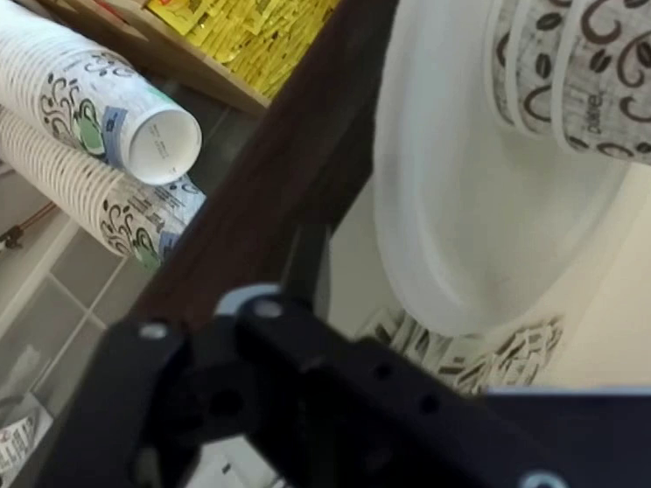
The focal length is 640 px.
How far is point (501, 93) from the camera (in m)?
0.23
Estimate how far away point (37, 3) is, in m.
0.68
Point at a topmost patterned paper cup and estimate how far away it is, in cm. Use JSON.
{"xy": [62, 81], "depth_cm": 47.9}
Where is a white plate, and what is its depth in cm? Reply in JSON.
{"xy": [493, 202], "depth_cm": 25.3}
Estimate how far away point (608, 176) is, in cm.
33.4
